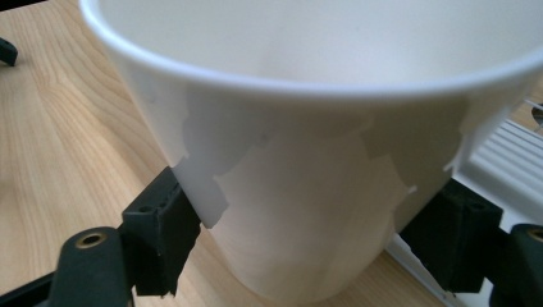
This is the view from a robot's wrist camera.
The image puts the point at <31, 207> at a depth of 0.185 meters.
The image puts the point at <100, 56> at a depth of 0.299 meters.
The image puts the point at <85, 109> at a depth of 0.247 meters.
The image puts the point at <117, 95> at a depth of 0.258 meters.
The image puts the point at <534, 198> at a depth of 0.170 meters.
